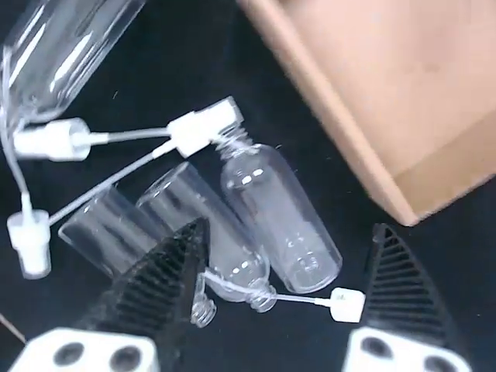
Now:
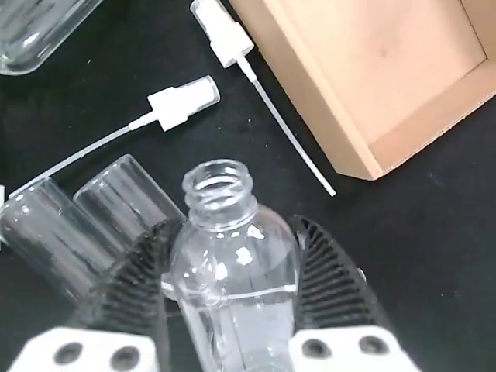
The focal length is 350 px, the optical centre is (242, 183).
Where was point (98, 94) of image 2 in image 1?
[124, 122]
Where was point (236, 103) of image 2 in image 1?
[264, 124]
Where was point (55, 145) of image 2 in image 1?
[88, 173]
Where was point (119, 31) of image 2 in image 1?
[141, 56]
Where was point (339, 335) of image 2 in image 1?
on the gripper
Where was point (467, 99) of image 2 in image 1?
out of view
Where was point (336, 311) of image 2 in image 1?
on the gripper
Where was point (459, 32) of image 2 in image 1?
out of view
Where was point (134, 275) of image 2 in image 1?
on the gripper
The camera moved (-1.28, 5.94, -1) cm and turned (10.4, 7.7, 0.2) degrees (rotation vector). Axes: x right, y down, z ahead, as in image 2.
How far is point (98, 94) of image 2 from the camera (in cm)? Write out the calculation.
Match in image 1: (124, 122)
Lens distortion: small
Corrected for the turn = (124, 122) rotated by (-10.4, -7.7, -0.2) degrees = (71, 185)
Parallax in y = 185 - 94 = 91 px
Pixels from centre = 185 - 183 = 2 px
Depth = (focal length * move down - pixels from centre * move ahead) / parallax = (350 * 5.94 - 2 * (-1)) / 91 = (2079 - (-2)) / 91 = 2081 / 91 = 22.9 cm
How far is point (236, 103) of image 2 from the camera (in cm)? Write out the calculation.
Match in image 1: (264, 124)
Lens distortion: small
Corrected for the turn = (264, 124) rotated by (-10.4, -7.7, -0.2) degrees = (217, 188)
Parallax in y = 188 - 103 = 85 px
Pixels from centre = 188 - 183 = 5 px
Depth = (focal length * move down - pixels from centre * move ahead) / parallax = (350 * 5.94 - 5 * (-1)) / 85 = (2079 - (-5)) / 85 = 2084 / 85 = 24.5 cm
